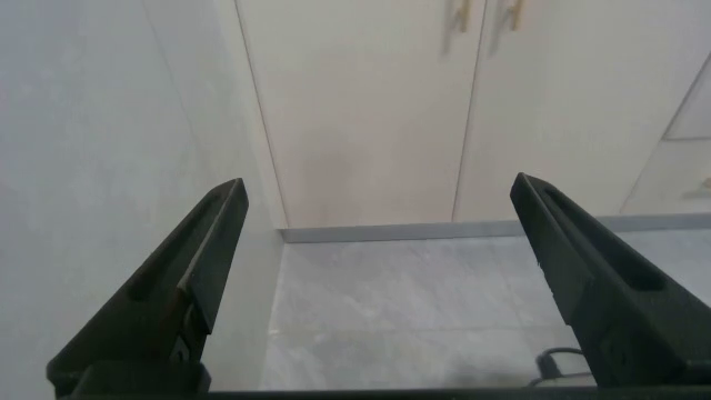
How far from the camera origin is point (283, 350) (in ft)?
2.60

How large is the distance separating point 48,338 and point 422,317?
0.71 metres

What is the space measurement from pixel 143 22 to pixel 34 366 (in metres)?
0.34

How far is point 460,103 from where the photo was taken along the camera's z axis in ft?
2.27

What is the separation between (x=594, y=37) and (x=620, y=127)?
226mm

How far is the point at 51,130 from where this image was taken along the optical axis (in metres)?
0.28

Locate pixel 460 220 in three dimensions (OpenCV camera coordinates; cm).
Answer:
(26.7, 4.0, 89.8)

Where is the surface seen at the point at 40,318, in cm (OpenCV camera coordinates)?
(-23.2, 8.4, 25.9)

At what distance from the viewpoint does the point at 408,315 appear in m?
0.84

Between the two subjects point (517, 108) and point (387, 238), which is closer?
point (517, 108)

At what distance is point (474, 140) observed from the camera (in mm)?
749

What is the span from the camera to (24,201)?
9.90 inches

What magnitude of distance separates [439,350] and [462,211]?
0.33 metres

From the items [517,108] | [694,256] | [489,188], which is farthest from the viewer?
[694,256]

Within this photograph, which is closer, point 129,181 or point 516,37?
point 129,181

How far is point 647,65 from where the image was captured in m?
0.65

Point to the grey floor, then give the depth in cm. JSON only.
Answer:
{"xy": [388, 311], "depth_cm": 84.9}

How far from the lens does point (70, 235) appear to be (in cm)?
28.8
